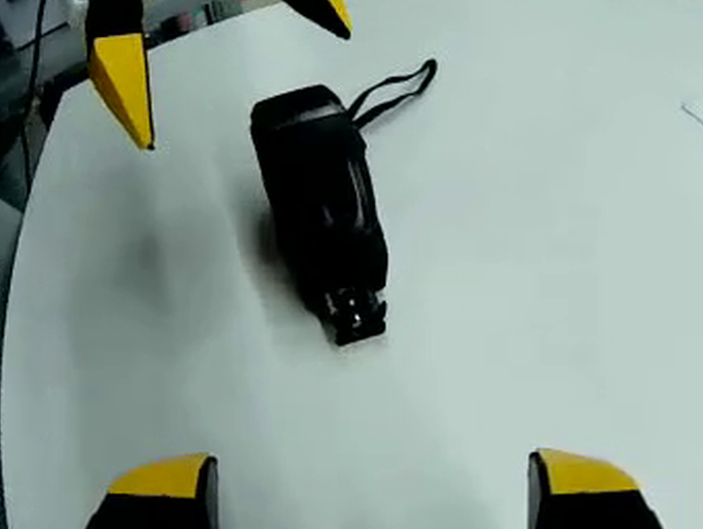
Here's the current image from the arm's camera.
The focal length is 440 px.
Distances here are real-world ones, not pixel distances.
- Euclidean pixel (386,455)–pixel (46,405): 18.6 centimeters.
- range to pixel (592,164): 25.7 centimeters.
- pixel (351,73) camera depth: 35.7 centimeters.
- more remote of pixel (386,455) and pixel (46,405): Pixel (46,405).
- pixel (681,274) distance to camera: 19.6 centimeters.
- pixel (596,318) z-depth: 19.1 centimeters.
